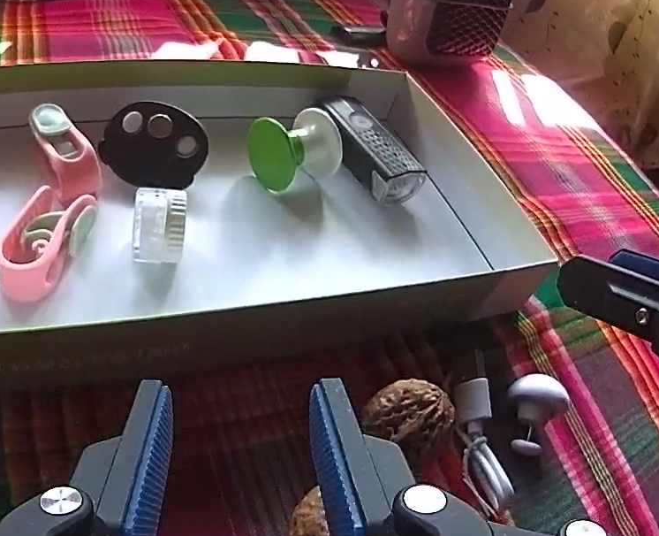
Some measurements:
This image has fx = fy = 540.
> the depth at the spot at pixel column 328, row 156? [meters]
0.248 m
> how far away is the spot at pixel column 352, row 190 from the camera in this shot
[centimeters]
26.8 cm
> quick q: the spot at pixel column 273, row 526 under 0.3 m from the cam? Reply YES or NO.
YES
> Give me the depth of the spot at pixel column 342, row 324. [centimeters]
18.6 cm
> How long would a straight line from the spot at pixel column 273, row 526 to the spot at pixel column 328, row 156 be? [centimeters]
16.2 cm
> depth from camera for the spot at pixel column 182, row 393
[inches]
6.7 in
